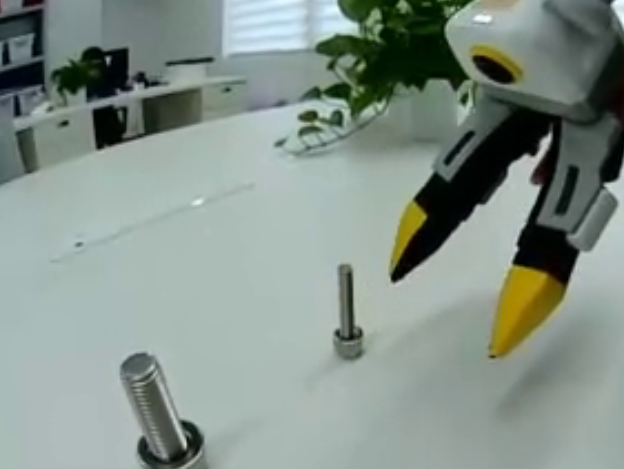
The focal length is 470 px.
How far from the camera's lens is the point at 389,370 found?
273 millimetres

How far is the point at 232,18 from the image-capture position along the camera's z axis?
13.338 feet

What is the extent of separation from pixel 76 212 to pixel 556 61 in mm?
622

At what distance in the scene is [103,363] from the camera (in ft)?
0.963

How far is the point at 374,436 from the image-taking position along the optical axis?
0.223 m

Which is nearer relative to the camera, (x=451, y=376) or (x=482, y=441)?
(x=482, y=441)

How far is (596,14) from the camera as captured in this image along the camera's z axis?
6.10 inches

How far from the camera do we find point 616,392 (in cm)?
23.0

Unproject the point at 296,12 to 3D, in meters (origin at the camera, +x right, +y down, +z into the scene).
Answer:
(-0.199, -1.784, 3.497)

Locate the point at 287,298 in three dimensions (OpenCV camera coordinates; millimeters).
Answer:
(-19, 49, 358)

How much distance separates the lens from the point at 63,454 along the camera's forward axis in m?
0.217

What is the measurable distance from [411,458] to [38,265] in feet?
1.450

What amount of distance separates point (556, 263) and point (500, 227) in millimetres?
299

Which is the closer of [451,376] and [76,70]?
[451,376]

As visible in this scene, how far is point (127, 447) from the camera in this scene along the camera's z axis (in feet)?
0.732

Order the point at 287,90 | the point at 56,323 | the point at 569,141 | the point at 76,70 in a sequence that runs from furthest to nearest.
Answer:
the point at 287,90, the point at 76,70, the point at 56,323, the point at 569,141

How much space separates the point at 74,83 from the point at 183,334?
3.271 meters

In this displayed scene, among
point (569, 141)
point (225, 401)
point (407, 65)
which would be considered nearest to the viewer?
point (569, 141)

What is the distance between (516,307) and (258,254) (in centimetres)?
27.9

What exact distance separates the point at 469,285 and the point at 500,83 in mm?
200

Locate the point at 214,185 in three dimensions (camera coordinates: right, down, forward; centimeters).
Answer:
(-14.0, -7.1, 65.8)

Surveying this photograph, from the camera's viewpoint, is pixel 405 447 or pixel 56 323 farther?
pixel 56 323

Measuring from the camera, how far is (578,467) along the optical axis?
18.4 cm
